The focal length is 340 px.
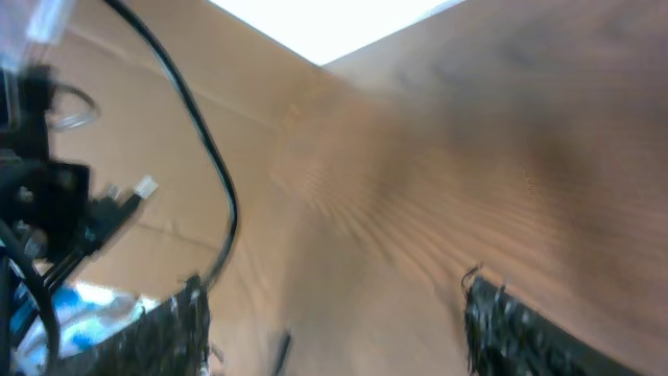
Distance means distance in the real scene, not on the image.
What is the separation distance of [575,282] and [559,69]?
171 millimetres

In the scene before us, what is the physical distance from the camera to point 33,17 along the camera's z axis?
2.402ft

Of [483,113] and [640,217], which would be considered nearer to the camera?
[640,217]

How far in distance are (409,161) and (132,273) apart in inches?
33.64

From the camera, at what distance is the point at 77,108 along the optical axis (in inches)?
31.21

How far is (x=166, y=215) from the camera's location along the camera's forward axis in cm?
91.5

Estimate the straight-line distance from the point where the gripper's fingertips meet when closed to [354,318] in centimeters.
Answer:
30.5

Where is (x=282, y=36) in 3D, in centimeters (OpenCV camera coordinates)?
(-12.7, -39.3, 88.1)

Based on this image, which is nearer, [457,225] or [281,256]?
[457,225]

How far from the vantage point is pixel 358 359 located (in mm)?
346

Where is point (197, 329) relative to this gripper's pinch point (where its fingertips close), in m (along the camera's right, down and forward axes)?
(-0.038, 0.006, 0.001)

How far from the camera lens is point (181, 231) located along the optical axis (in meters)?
0.937

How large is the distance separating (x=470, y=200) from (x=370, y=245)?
0.143 metres

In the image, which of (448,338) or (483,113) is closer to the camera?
(448,338)

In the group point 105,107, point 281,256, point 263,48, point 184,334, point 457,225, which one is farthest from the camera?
point 263,48

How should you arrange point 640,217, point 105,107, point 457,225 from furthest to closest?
point 105,107, point 457,225, point 640,217

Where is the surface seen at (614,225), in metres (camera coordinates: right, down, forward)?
(0.168, 0.023, 0.198)

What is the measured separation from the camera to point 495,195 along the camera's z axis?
10.98 inches

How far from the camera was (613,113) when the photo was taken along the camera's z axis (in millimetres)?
223

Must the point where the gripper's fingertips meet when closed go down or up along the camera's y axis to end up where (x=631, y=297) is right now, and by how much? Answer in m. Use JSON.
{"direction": "down", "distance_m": 0.024}

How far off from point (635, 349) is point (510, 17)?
31.4cm

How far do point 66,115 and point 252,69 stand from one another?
1.489ft

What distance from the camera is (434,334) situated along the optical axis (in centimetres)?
27.7

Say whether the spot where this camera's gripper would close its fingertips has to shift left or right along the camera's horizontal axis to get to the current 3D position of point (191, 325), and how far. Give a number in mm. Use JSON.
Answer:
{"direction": "left", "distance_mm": 37}

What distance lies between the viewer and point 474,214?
0.290m

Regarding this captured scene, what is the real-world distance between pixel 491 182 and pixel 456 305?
10.7cm

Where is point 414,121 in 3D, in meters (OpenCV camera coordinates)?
(0.105, -0.081, 0.425)
